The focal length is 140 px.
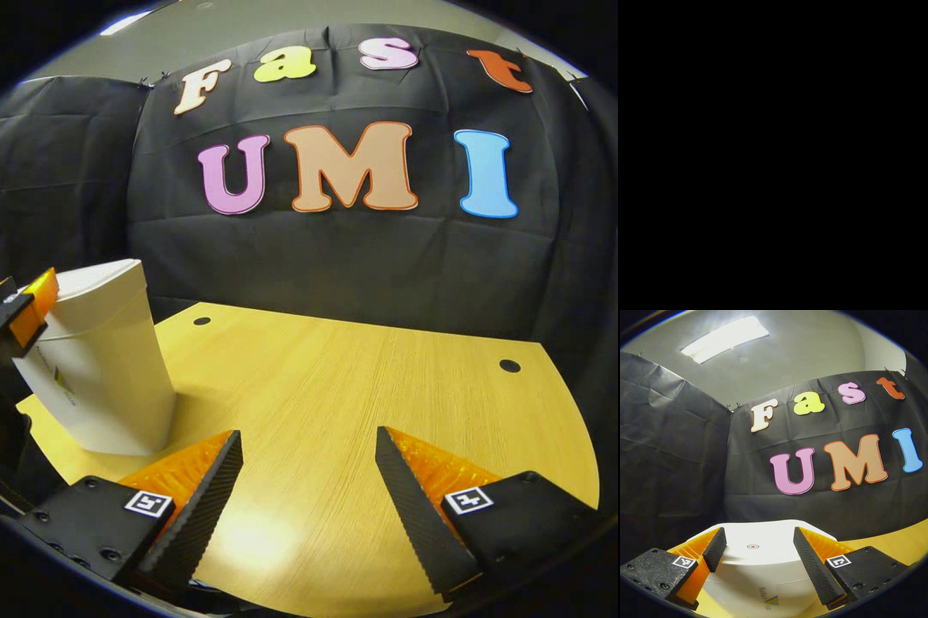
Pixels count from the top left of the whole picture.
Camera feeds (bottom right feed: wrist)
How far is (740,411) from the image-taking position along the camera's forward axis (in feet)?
3.88

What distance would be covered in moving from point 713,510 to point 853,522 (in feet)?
2.92

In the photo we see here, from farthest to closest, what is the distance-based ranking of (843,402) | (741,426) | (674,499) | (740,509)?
(741,426), (740,509), (843,402), (674,499)

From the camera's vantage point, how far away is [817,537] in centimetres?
11.8

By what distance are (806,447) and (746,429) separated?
0.55 metres

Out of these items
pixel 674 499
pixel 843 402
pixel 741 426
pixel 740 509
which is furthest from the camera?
pixel 741 426

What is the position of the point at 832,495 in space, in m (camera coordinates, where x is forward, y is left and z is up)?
(0.656, -0.314, -0.190)

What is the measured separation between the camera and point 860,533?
1.746 feet

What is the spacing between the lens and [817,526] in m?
0.65

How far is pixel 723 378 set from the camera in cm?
173.8

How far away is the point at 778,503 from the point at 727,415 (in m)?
1.02

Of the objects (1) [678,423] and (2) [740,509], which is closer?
(1) [678,423]

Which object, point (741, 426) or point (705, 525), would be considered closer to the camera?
point (705, 525)

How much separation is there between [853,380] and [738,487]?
1290mm

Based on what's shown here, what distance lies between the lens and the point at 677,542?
18.86 inches

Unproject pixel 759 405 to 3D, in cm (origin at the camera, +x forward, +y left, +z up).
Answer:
(107.4, 11.4, 57.3)

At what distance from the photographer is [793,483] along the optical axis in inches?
30.34

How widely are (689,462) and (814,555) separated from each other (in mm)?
840

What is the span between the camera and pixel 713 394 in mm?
2006

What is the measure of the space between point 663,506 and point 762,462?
2.253 feet

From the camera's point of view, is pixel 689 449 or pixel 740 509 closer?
pixel 689 449

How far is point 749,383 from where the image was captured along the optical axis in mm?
1926

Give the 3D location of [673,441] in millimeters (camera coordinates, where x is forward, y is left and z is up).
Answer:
(609, 564, 146)
